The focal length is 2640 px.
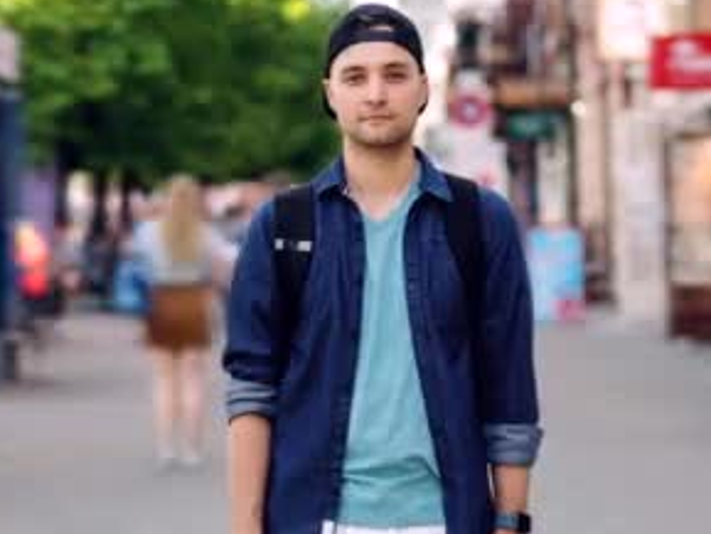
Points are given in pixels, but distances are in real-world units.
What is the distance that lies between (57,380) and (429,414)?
764 inches

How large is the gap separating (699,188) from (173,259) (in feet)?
41.3

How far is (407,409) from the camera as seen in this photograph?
4121mm

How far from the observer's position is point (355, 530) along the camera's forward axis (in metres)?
4.14

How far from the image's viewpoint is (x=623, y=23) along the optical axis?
32383 millimetres

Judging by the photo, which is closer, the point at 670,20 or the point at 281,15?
the point at 670,20

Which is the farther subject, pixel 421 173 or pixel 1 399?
pixel 1 399

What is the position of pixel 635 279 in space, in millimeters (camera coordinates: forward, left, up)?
(33795, -3596, -158)

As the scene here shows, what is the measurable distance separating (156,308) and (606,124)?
2877cm

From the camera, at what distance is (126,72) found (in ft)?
140

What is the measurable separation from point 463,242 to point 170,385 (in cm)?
1082

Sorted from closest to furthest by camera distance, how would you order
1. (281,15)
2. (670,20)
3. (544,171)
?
(670,20)
(281,15)
(544,171)

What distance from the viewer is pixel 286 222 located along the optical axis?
422 cm

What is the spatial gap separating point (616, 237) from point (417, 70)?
36.7 m

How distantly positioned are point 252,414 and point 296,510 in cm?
18

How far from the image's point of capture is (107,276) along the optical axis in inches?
1759

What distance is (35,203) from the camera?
62505 mm

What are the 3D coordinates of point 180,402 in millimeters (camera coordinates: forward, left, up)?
(14968, 991, -768)

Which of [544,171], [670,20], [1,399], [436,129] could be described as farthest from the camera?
[436,129]

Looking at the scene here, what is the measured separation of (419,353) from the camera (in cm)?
413

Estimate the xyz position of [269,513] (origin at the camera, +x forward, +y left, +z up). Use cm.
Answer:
(420, 14, -39)

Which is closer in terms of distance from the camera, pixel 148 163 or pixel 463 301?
pixel 463 301

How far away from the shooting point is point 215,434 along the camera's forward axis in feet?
57.9
